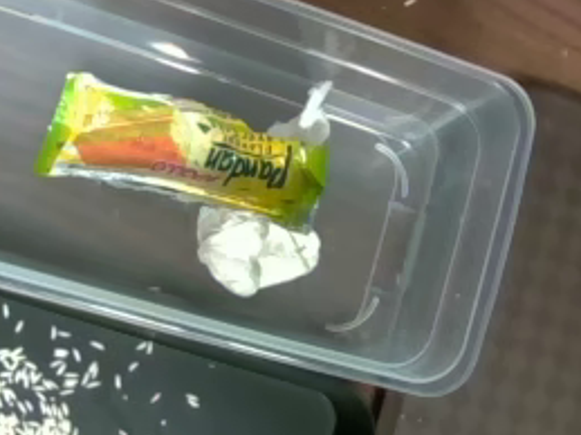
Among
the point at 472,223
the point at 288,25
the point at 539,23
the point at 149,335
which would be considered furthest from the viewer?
the point at 539,23

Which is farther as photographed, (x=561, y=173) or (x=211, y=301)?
(x=561, y=173)

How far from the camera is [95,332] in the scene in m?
0.36

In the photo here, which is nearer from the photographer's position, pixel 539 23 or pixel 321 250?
pixel 321 250

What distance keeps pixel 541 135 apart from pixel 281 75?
0.15 m

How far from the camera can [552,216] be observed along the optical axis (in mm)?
405

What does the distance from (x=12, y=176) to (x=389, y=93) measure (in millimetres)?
189

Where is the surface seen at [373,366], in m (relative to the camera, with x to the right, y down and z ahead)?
(0.033, 0.060, 0.286)

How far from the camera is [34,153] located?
14.35 inches

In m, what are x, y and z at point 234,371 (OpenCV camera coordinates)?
(-0.029, 0.079, 0.368)

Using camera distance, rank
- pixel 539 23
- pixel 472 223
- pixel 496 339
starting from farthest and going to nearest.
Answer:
pixel 539 23 → pixel 496 339 → pixel 472 223

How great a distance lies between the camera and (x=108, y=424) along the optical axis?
13.96 inches

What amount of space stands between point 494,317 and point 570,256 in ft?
0.19

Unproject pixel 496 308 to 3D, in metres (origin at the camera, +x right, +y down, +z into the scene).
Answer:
(0.112, 0.050, 0.392)

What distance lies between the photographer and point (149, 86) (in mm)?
377

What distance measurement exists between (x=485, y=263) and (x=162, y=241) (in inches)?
6.38

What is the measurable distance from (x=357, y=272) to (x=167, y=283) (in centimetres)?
9.8

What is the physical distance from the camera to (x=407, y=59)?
31.6cm

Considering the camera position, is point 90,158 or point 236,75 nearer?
point 90,158

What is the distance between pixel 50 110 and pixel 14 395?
141 millimetres

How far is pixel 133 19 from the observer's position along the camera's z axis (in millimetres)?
373

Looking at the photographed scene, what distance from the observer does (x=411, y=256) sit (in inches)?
14.65

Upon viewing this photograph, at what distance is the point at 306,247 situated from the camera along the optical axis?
35.4 cm
